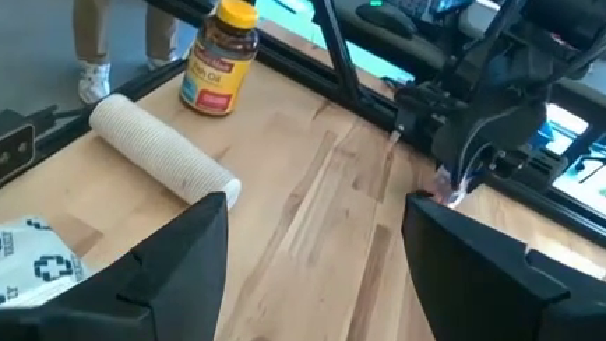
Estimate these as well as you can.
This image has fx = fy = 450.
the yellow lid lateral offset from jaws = 5.8 centimeters left
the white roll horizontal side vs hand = left
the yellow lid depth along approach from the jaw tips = 43.1 centimeters
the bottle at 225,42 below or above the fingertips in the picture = above
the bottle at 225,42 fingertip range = 43.0 centimeters
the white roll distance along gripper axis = 30.7 centimeters
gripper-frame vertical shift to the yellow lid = 0.2 centimeters up
